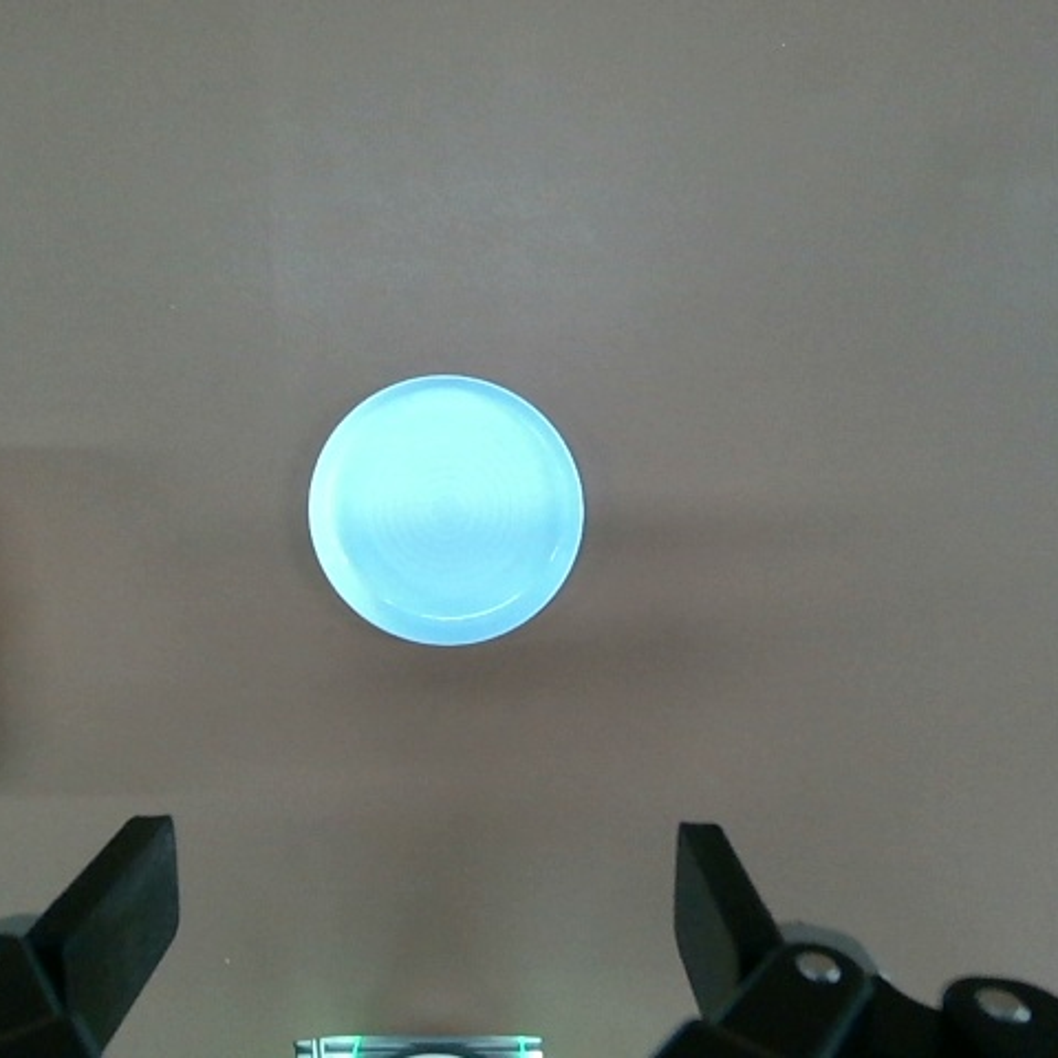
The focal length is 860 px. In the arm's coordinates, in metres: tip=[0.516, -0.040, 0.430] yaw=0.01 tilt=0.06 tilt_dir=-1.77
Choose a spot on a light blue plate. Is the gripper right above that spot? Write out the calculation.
Light blue plate: pixel (448, 490)
Spot straight below the gripper: (476, 510)
Error right in the image ≈ -0.019 m
Error up in the image ≈ 0.013 m
Image right, in the arm's axes = (cos(yaw), sin(yaw)) = (cos(0.01), sin(0.01)) = (1.000, 0.010)
Image up, in the arm's axes = (-sin(yaw), cos(yaw)) = (-0.010, 1.000)
Move = error right × image right + error up × image up = -0.019 × (1.000, 0.010) + 0.013 × (-0.010, 1.000) = (-0.019, 0.013) m
New position = tip + move = (0.516, -0.040) + (-0.019, 0.013) = (0.497, -0.027) m
Length of the move = √((-0.019)² + 0.013²) = 0.023 m
Lined up (within 0.02 m)? 0.023 ≥ 0.02, so no
